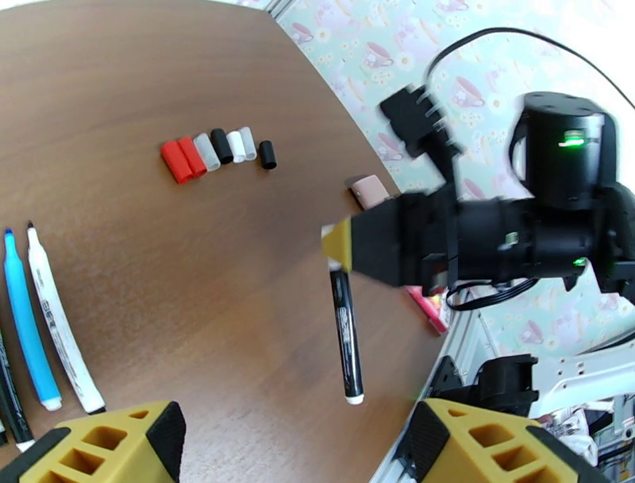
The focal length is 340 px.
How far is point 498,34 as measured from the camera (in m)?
0.408

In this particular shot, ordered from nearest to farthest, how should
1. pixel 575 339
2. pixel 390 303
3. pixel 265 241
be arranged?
pixel 265 241
pixel 390 303
pixel 575 339

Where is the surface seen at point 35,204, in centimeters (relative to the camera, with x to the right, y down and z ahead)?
(-19.6, -3.5, 18.2)

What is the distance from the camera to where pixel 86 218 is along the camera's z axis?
0.209 meters

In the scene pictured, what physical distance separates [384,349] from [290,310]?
0.449ft

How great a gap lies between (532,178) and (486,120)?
425 millimetres

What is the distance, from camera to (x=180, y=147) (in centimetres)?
27.5

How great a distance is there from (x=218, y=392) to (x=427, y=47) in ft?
2.049

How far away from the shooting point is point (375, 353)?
1.165ft

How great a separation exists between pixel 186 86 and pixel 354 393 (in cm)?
35.2

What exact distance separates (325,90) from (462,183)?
0.301m

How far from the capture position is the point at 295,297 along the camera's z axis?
31.5 cm

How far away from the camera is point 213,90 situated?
0.354 m

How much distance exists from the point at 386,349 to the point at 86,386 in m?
0.313

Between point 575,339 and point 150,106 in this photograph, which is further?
point 575,339

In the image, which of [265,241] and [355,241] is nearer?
[355,241]

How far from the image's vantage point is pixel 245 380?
0.246m

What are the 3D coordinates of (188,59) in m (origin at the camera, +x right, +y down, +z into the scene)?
(-0.142, -0.238, 0.346)

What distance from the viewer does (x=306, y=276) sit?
33.4 cm

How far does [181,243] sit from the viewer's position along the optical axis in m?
0.258

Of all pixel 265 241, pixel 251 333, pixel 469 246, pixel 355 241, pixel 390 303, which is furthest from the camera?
pixel 390 303

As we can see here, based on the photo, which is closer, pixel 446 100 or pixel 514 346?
pixel 446 100

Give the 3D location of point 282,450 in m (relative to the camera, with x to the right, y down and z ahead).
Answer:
(-0.017, 0.162, 0.237)
